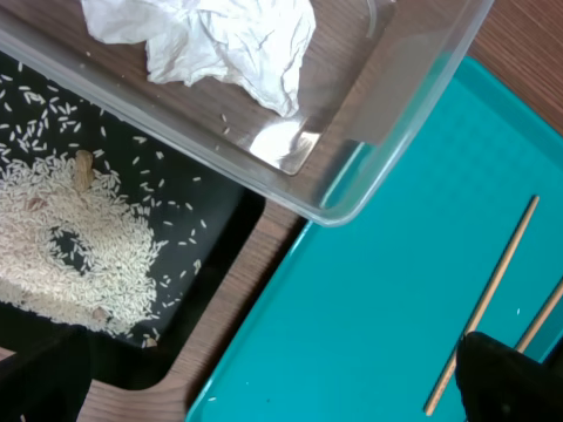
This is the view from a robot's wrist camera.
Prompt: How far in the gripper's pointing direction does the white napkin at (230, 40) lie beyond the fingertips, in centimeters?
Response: Approx. 21.6 cm.

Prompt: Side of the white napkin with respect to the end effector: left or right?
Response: Left.

